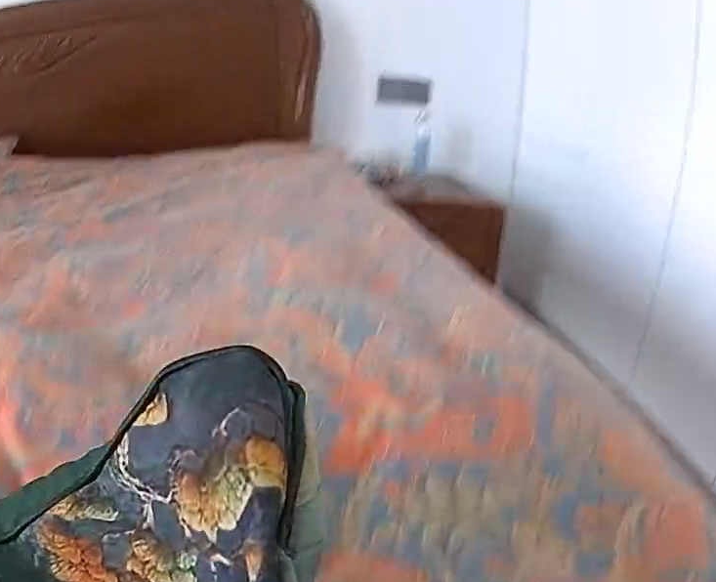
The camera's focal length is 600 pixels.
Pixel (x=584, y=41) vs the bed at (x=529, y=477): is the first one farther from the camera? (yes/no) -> yes
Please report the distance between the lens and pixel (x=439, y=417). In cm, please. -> 46.0 centimeters
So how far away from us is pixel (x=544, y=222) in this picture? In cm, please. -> 218.3 centimeters
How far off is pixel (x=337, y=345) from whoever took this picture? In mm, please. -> 563 millimeters
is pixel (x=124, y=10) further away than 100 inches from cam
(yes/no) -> no
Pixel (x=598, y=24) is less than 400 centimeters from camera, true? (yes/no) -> yes
